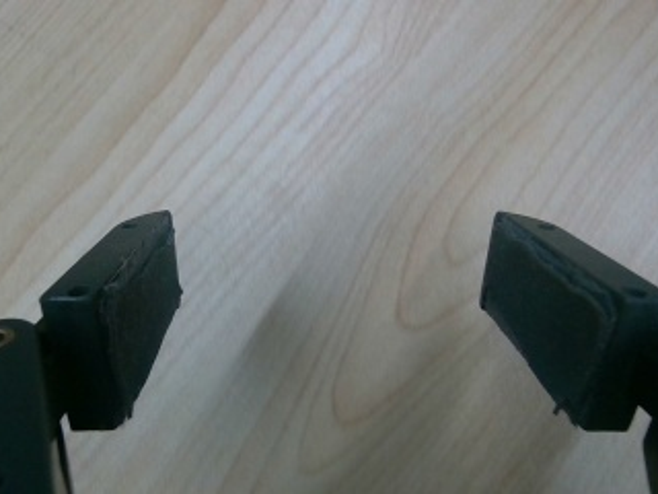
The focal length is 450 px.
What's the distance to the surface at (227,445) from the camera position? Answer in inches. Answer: about 4.6 inches
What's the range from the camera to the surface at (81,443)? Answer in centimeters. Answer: about 12.1 centimeters
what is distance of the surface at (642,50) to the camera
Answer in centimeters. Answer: about 13.9 centimeters
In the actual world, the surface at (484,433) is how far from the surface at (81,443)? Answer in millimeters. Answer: about 109 millimeters
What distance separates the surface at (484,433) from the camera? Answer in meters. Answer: about 0.113 meters
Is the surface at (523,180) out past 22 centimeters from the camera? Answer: no
